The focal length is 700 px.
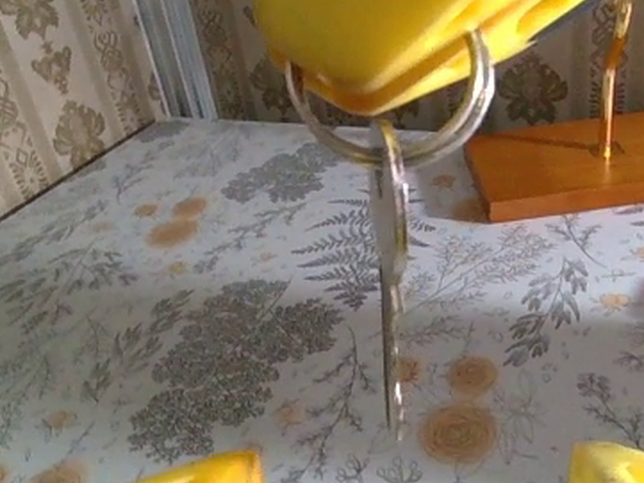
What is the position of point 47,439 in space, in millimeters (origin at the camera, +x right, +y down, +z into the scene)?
(-147, 106, 393)

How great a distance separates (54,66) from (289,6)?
67.9cm

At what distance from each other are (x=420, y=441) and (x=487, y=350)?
0.244 feet

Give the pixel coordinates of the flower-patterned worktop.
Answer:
(93, 316)

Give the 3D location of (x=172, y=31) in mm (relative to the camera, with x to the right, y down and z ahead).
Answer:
(-159, -226, 763)

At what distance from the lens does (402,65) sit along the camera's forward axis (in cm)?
6.9

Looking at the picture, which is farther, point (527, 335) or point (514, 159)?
point (514, 159)

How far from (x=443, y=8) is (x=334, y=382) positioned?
343 millimetres

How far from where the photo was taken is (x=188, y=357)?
43.2 cm

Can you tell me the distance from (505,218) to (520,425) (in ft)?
0.640

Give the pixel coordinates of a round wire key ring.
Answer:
(450, 138)

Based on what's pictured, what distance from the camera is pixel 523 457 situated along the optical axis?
1.059 feet

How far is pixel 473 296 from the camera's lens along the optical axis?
0.431 metres

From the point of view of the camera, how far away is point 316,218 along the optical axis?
550 mm

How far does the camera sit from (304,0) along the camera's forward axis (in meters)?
0.068

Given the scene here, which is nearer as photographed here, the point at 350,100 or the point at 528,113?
the point at 350,100

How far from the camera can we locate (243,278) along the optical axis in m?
0.495

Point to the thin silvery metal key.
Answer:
(393,280)

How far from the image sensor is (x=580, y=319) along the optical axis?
395 millimetres

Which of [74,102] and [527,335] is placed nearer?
[527,335]
